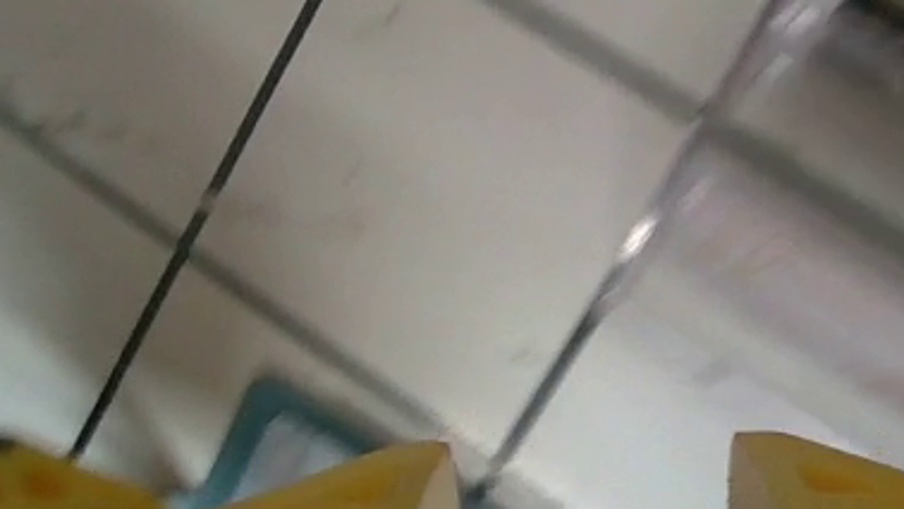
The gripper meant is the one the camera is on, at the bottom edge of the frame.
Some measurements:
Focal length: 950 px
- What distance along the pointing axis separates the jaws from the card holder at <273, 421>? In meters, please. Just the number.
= 0.117
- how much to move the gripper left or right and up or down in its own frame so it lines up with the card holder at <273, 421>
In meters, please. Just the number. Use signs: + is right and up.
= [-0.079, -0.102]
